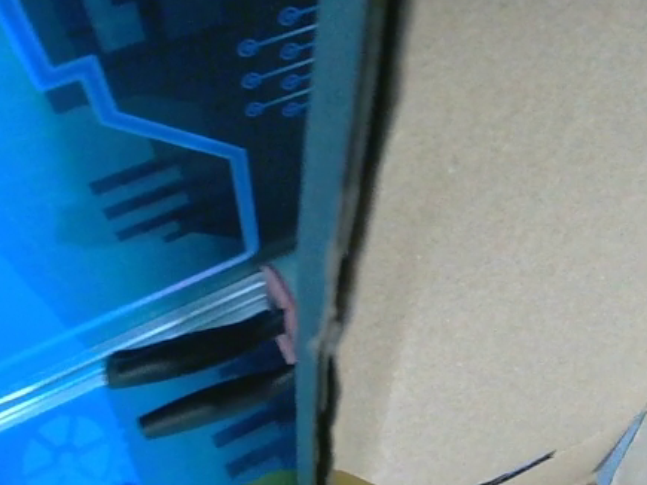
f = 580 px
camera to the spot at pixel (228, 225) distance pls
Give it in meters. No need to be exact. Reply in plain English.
The distance from the camera to the spot at pixel (228, 225) is 0.71m.

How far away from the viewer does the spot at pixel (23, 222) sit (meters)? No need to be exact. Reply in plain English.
The depth of the spot at pixel (23, 222) is 0.54m.

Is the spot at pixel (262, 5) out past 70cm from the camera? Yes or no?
no

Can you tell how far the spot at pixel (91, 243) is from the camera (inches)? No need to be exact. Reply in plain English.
From the lens, the spot at pixel (91, 243) is about 24in away.

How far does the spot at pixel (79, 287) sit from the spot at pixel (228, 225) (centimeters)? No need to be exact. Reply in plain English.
The distance separating the spot at pixel (228, 225) and the spot at pixel (79, 287) is roughly 19cm.

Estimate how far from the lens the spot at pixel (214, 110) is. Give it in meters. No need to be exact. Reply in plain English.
The distance from the camera to the spot at pixel (214, 110) is 0.54m.

